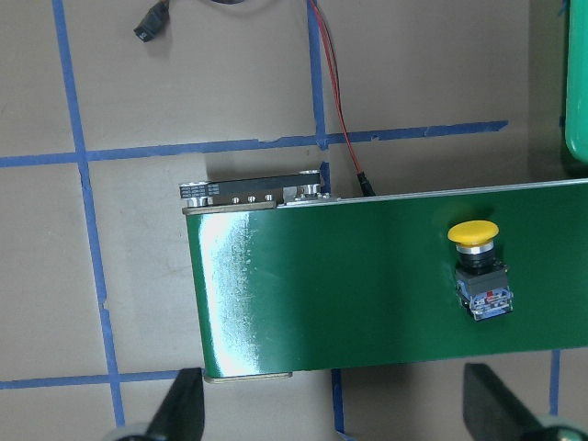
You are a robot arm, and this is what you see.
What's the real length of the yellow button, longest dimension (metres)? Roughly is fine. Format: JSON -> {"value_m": 0.04}
